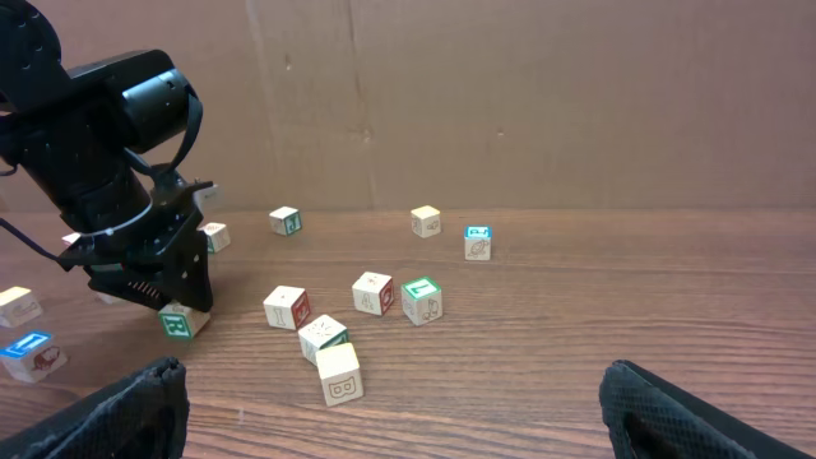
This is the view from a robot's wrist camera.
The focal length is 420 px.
Counting sideways only, which of the pale yellow cube at <338, 365> or the blue-faced cube at <32, 357> sits farther from the left side of the frame?
The pale yellow cube.
To push the blue-faced cube at <32, 357> off the farther of the photo's left and right edges, which side of it do I poke, right or left?
Left.
